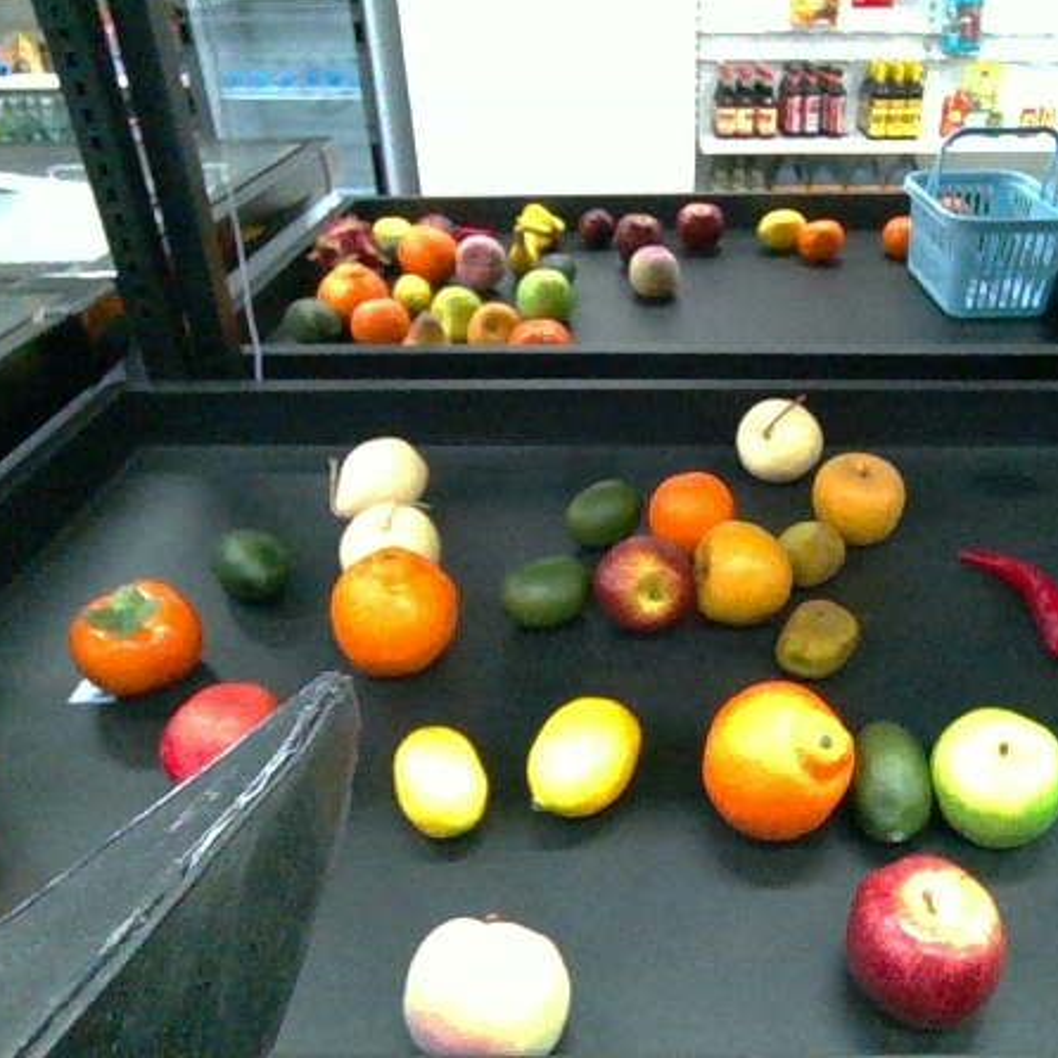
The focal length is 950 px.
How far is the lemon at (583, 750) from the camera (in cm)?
61.2
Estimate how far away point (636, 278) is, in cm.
144.5
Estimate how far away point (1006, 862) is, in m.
0.575
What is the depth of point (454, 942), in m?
0.470
